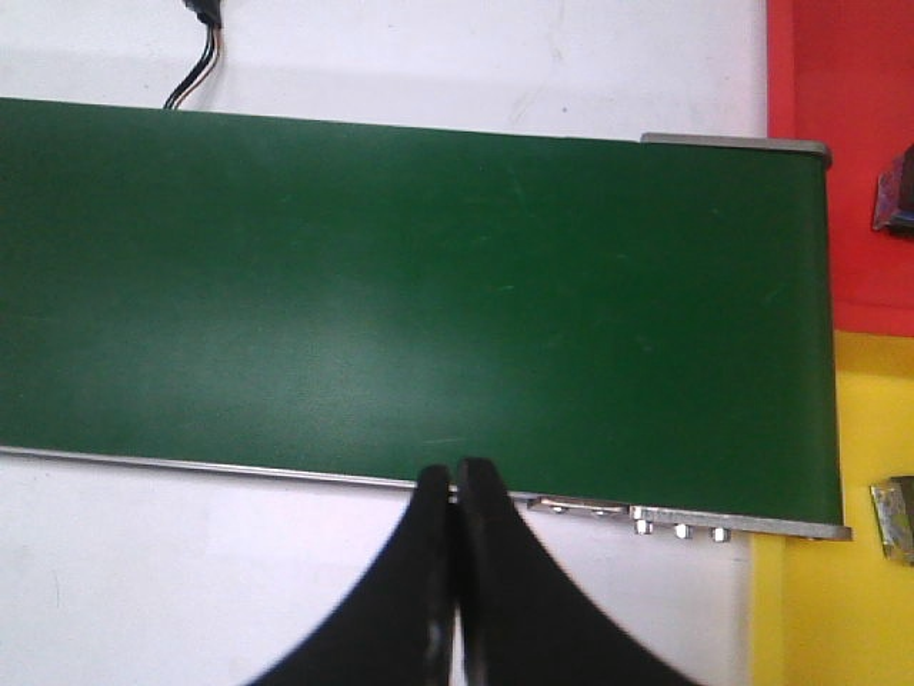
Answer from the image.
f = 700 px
In this wrist-cam shot, is the red plastic tray at <839, 53> on the left or the right side of the fingers?
Answer: right
camera image wise should i go up or down to be aiming at the red plastic tray at <839, 53>
Answer: up
If the end effector travels 150 mm straight along where it's pointed, does it stop short of the red plastic tray at <839, 53>?
Answer: yes
